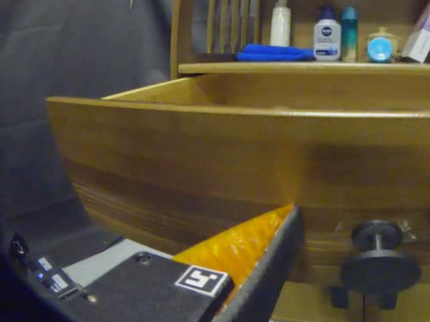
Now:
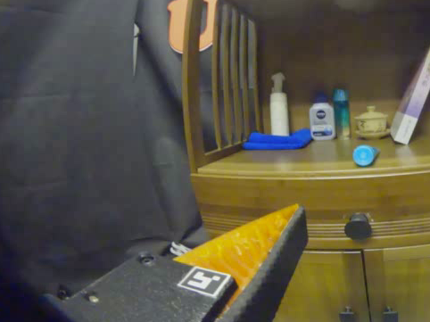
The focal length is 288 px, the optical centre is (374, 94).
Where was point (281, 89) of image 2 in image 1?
[285, 4]
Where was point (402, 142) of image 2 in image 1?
[417, 59]
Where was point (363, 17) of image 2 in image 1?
out of view
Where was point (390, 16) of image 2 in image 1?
out of view
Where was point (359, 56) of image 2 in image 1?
out of view
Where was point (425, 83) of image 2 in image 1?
out of view
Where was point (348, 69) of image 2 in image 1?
out of view
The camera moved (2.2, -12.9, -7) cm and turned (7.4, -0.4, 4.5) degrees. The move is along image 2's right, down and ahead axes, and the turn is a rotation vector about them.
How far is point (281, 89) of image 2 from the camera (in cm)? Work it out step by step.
Same point in image 1: (285, 4)
Lens distortion: too large to triangulate
Depth ≈ 74.5 cm
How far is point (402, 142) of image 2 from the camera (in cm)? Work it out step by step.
Same point in image 1: (417, 59)
Lens distortion: too large to triangulate
Depth ≈ 61.1 cm
